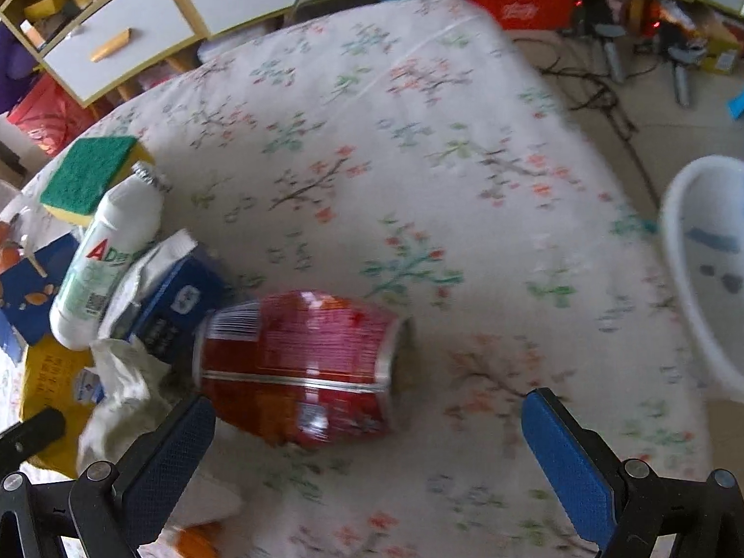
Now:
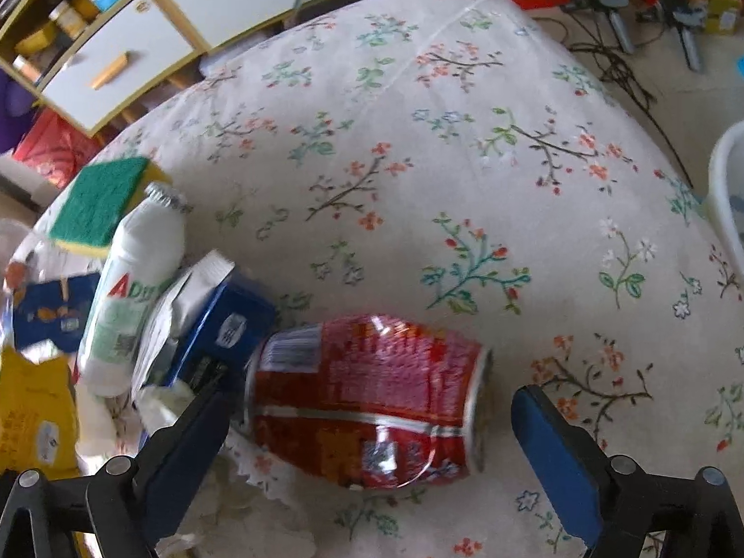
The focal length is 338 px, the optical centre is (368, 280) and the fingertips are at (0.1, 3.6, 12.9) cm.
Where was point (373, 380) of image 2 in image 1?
[303, 347]
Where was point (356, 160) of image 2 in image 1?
[321, 159]
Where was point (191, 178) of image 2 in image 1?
[173, 161]
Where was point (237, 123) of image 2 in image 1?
[222, 114]
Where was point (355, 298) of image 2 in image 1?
[302, 282]
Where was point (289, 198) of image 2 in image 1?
[257, 188]
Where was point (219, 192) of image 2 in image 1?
[196, 177]
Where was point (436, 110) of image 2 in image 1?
[400, 120]
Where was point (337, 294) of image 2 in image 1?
[287, 277]
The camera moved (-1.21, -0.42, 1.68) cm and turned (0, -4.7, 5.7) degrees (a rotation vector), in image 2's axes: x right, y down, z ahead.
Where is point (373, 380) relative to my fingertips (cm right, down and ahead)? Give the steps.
Same point in image 1: (303, 347)
Lens distortion: too large to triangulate
Depth by eye ≈ 10.0 cm
Right of the camera = (x - centre x) * depth / focal length = (373 - 368) * 10.0 / 338 = 0.1 cm
Down from the camera = (y - centre y) * depth / focal length = (380 - 280) * 10.0 / 338 = 3.0 cm
Offset = (right, down, depth) - fingertips = (0.1, 3.0, 10.0) - (0.1, 3.6, 12.9) = (0.0, -0.6, -2.9) cm
Between the fingers? maybe
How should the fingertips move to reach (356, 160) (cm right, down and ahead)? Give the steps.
Same point in image 1: (321, 159)
Lens distortion: too large to triangulate
Depth by eye ≈ 15.9 cm
Right of the camera ≈ -0.6 cm
Down from the camera ≈ -5.9 cm
Offset = (right, down, depth) - fingertips = (-0.6, -5.9, 15.9) - (0.1, 3.6, 12.9) = (-0.7, -9.5, 3.0) cm
Between the fingers? no
